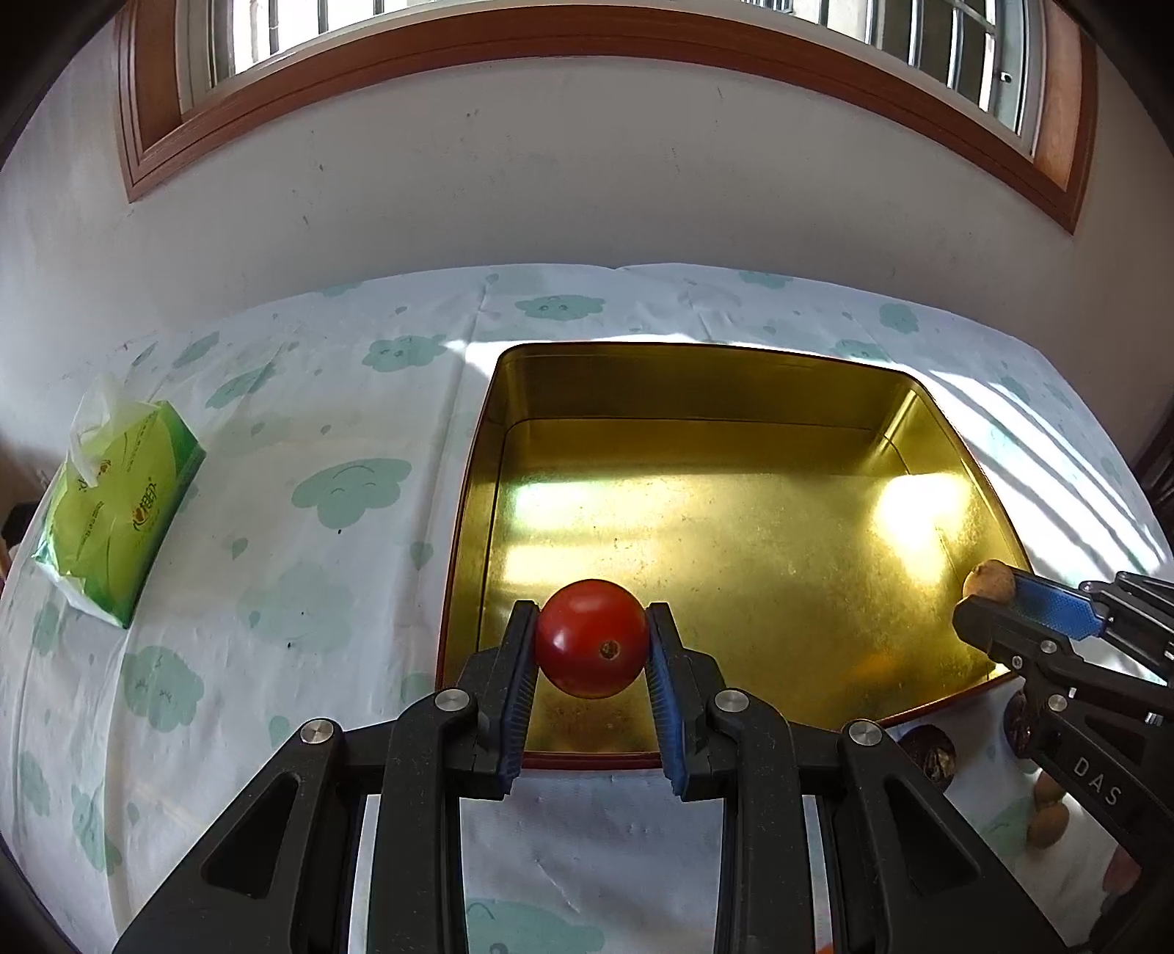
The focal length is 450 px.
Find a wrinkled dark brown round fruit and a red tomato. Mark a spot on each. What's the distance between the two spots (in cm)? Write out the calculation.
Wrinkled dark brown round fruit: at (931, 750), depth ≈ 11.0 cm
Red tomato: at (593, 627), depth ≈ 9.9 cm
Gap across the image ≈ 14.1 cm
Depth gap = 11.0 - 9.9 = 1.1 cm
Total distance = √(gap across the image² + depth gap²) = √(14.1² + 1.1²) = 14.1 cm
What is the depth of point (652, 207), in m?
0.439
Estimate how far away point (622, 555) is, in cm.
18.9
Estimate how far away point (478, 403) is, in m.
0.251
